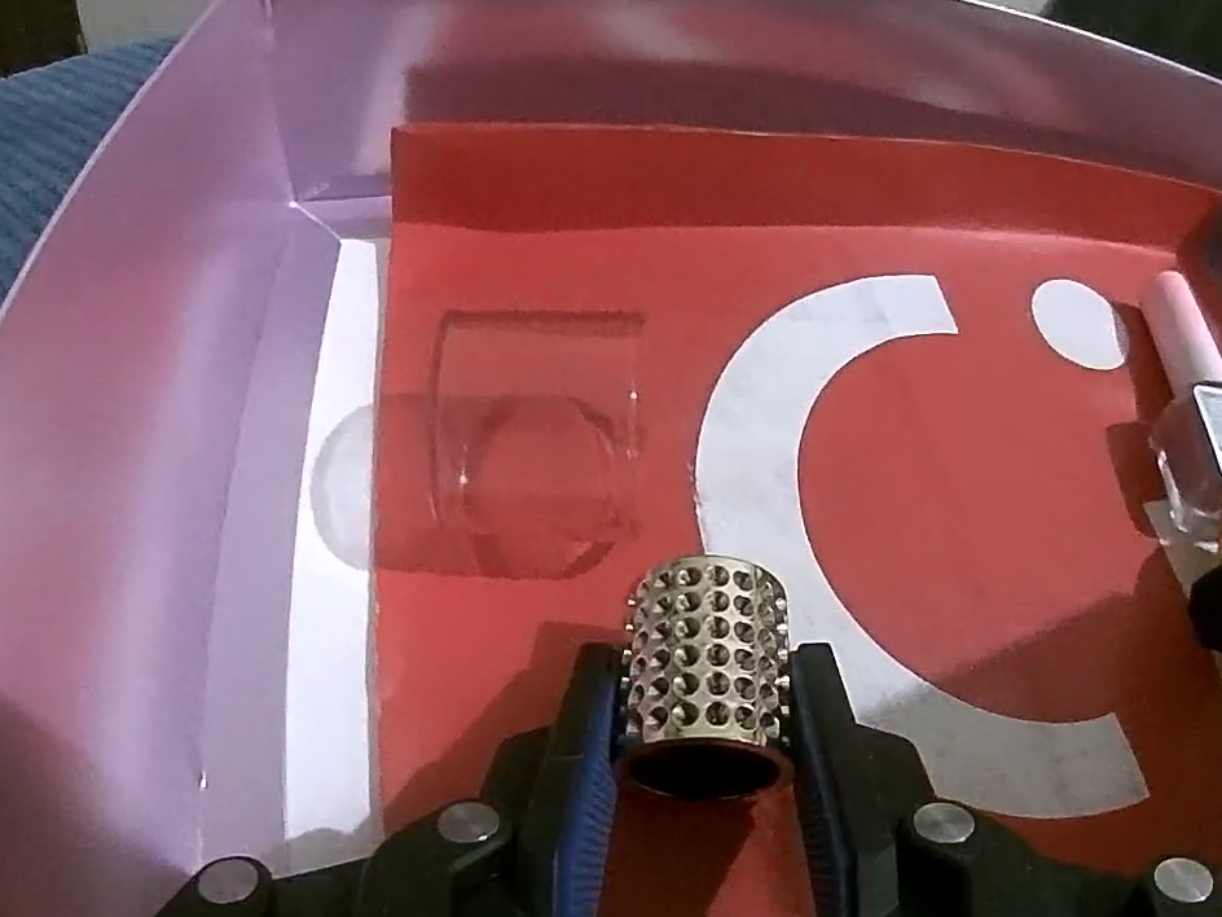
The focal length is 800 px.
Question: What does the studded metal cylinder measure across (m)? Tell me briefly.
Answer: Around 0.022 m, I'd say.

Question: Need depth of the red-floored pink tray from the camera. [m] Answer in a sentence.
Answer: I'd estimate 0.092 m.

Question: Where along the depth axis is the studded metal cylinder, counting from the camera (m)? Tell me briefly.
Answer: Somewhere near 0.104 m.

